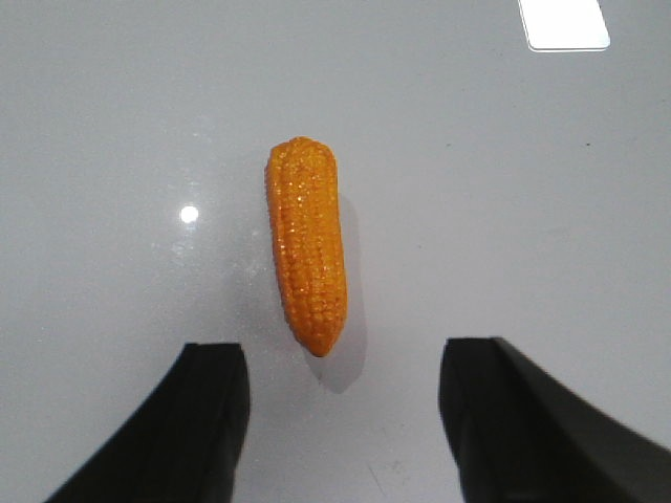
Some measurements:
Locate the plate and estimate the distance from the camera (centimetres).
The camera can't see the plate from here.
